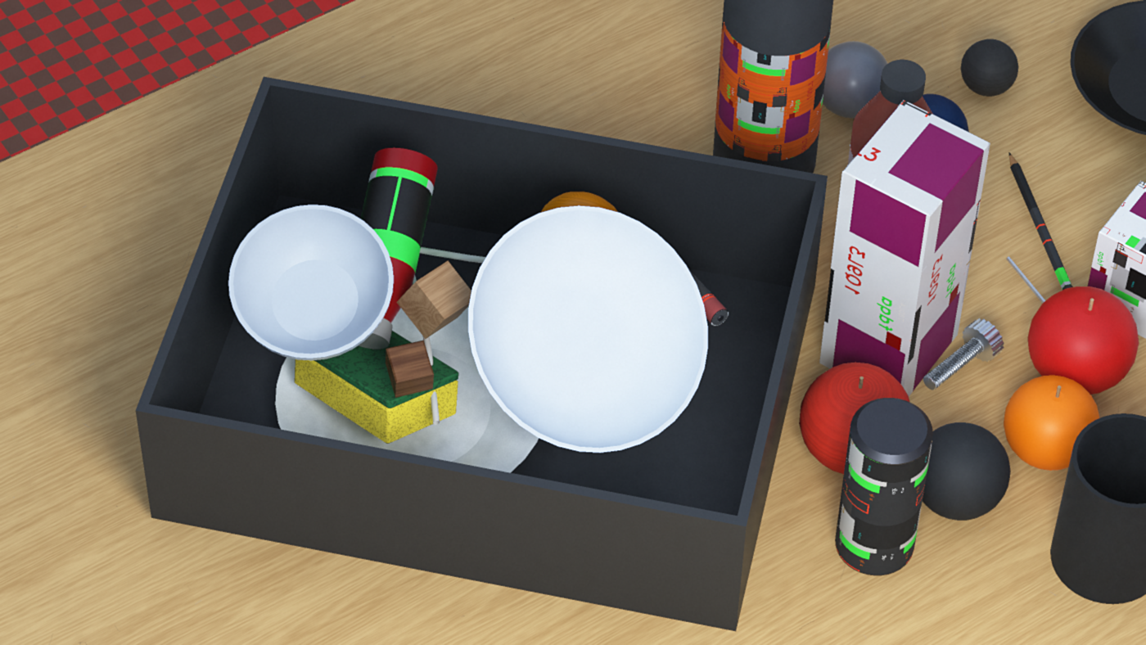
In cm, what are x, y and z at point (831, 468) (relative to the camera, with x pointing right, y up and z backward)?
(17.4, -9.8, -223.2)

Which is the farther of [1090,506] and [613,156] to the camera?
[613,156]

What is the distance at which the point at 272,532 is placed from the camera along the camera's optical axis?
2.21m

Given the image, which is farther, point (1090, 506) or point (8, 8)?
point (8, 8)

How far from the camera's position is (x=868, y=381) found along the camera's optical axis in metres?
2.22

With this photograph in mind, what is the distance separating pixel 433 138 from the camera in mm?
2314

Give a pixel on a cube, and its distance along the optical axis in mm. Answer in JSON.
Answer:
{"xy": [435, 299], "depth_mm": 2210}

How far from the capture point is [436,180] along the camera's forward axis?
234.9 centimetres

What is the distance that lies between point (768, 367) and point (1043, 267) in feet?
0.73

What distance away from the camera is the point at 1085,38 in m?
2.48

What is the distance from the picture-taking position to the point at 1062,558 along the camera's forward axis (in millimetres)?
2188

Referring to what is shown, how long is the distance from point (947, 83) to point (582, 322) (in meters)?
0.41

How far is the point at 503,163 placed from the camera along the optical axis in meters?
2.32

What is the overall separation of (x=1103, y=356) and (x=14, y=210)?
0.78 metres

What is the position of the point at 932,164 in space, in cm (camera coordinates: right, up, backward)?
(23.5, 10.3, -215.9)

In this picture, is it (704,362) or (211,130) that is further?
(211,130)

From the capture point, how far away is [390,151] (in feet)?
7.43

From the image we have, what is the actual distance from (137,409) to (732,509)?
406 millimetres
